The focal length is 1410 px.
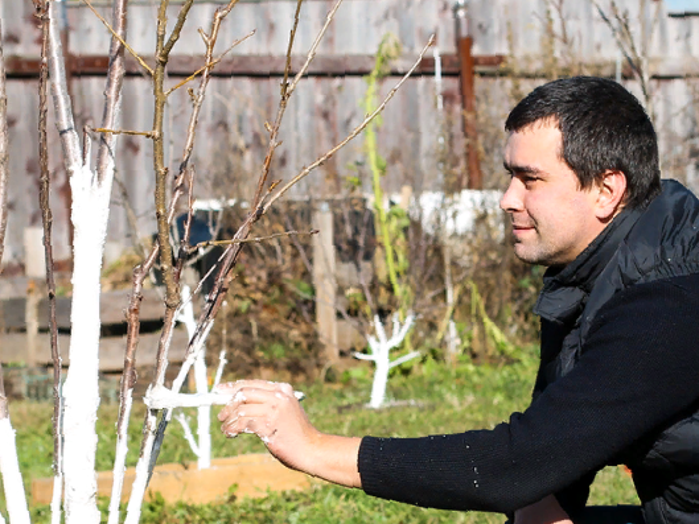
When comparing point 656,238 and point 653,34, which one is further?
point 653,34

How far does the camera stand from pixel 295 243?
9.08 m

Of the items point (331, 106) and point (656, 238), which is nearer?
point (656, 238)

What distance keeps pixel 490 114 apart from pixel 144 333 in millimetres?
3009

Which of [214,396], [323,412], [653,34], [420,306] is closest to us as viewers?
[214,396]

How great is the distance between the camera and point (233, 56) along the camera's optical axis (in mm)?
10412

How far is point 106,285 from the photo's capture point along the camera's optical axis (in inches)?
399

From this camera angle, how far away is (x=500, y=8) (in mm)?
10848

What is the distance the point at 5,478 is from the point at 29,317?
6.33m

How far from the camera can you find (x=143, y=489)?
8.57ft

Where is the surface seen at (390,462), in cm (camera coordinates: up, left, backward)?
(-37, -8, -257)

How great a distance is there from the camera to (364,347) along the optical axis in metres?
9.47

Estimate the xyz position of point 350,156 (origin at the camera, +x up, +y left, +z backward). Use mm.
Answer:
(765, -11, -10295)

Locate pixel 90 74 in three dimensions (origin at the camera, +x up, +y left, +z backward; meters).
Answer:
(1.37, 1.89, -10.42)

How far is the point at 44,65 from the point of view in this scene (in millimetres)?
2615

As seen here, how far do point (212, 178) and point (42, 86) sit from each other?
7.41 meters

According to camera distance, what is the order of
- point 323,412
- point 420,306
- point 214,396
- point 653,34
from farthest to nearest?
1. point 653,34
2. point 420,306
3. point 323,412
4. point 214,396

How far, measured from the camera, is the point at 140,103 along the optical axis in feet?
34.7

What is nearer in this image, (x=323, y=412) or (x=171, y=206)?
(x=171, y=206)

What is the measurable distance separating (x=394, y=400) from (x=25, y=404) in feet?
7.81

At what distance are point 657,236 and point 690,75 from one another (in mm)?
8201

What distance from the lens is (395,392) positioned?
8.44 metres

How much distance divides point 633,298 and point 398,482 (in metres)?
0.55
